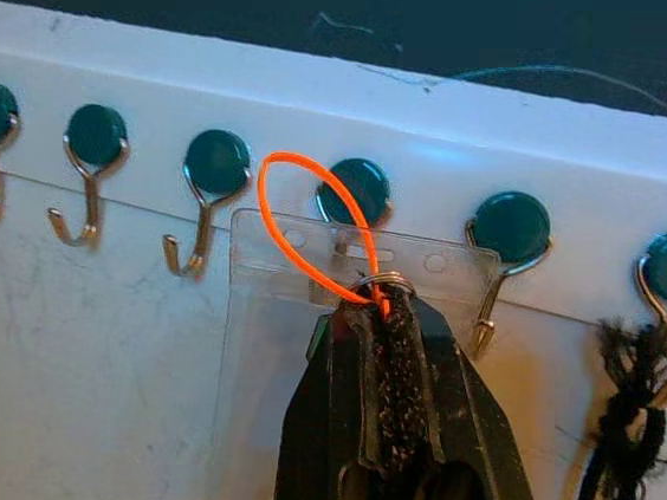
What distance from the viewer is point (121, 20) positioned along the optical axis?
177mm

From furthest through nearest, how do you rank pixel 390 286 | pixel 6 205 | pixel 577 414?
1. pixel 6 205
2. pixel 577 414
3. pixel 390 286

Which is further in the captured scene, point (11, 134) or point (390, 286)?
point (11, 134)

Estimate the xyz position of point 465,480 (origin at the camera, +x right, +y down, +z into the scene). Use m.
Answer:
(0.018, 0.032, 0.066)

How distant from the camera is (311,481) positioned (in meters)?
0.064

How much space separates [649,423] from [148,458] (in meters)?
0.182

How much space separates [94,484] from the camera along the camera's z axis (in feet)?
0.683

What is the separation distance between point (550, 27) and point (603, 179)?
0.162ft

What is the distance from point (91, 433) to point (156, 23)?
0.170m

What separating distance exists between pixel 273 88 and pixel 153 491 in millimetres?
171

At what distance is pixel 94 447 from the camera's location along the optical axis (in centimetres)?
20.6

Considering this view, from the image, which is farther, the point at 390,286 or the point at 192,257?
the point at 192,257

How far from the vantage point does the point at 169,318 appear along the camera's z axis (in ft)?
0.610

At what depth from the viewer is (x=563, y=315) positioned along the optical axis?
14.1 cm

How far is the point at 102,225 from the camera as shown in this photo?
0.614 ft

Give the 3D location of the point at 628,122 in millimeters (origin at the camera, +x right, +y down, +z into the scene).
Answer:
(86, -37, 141)

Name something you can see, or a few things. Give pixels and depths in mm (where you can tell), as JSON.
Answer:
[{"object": "black cord", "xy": [623, 411]}, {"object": "clear plastic tag", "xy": [270, 329]}, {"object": "keys", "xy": [381, 290], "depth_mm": 102}]

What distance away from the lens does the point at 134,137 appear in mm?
176
